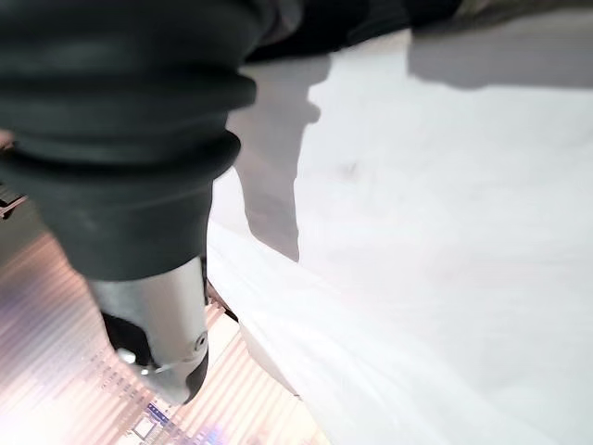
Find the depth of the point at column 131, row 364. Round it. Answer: 0.12 m
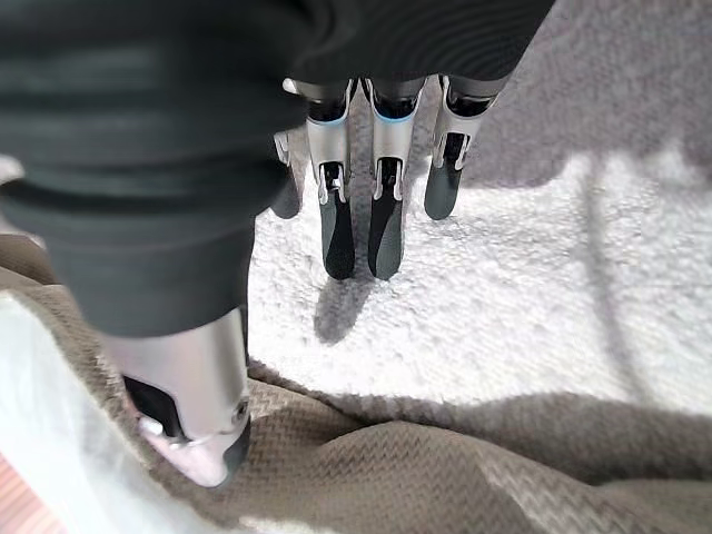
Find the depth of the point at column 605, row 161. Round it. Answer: 0.16 m
